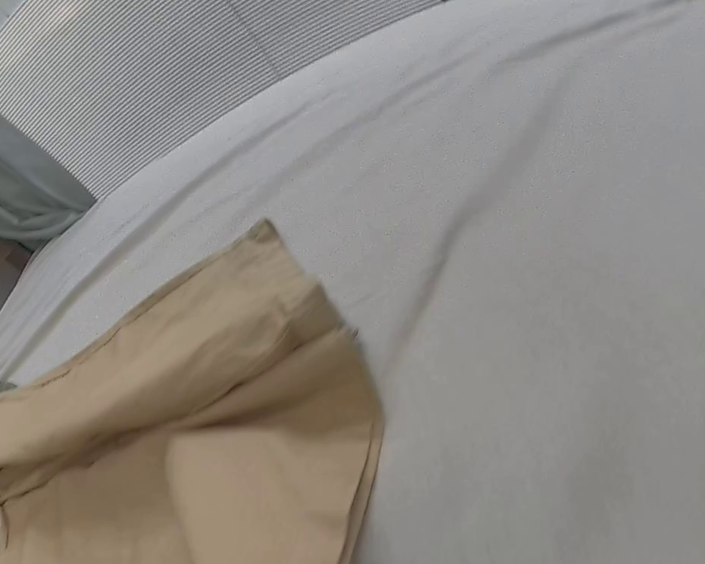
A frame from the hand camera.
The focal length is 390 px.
The extra depth of pixel 166,77 over pixel 275,529 is 944 millimetres.
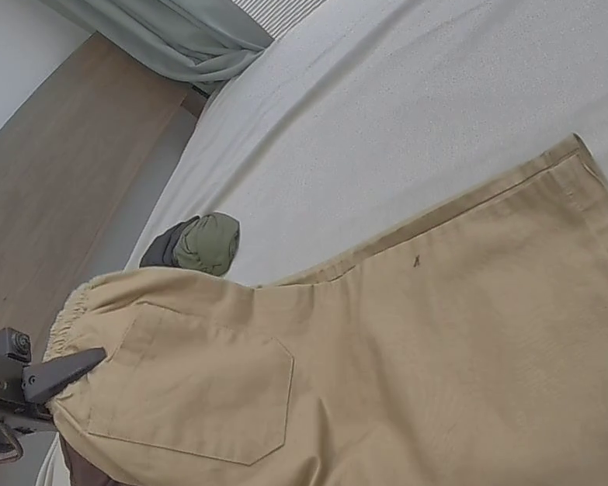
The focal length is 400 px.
The extra depth of pixel 5,2 over pixel 445,403 is 841 millimetres.
